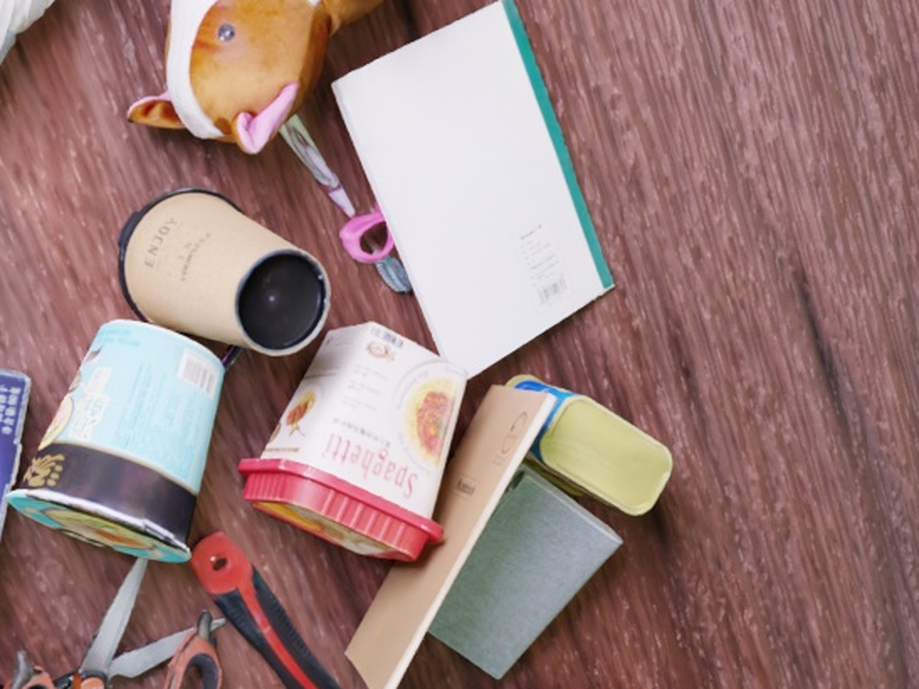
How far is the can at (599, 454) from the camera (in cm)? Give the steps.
Endpoints: (506, 385), (670, 476)
Physical size ≈ 12.5 cm
Size in pixels = √((670 − 506)² + (476 − 385)²) = 188 px
Focal length ≈ 1540 px
Depth = focal length × physical size ÷ size in pixels = 1540 × 12.5 ÷ 188 = 102.4 cm
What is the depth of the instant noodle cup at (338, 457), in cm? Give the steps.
Endpoints: (410, 340), (320, 538)
Physical size ≈ 13.7 cm
Size in pixels = √((410 − 320)² + (538 − 340)²) = 217 px
Depth = focal length × physical size ÷ size in pixels = 1540 × 13.7 ÷ 217 = 97.2 cm
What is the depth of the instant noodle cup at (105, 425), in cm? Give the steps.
Endpoints: (165, 328), (92, 544)
Physical size ≈ 13.5 cm
Size in pixels = √((165 − 92)² + (544 − 328)²) = 228 px
Depth = focal length × physical size ÷ size in pixels = 1540 × 13.5 ÷ 228 = 91.2 cm
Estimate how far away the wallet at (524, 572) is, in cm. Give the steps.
Endpoints: (576, 501), (468, 660)
Physical size ≈ 13.0 cm
Size in pixels = √((576 − 468)² + (660 − 501)²) = 192 px
Depth = focal length × physical size ÷ size in pixels = 1540 × 13.0 ÷ 192 = 104.3 cm
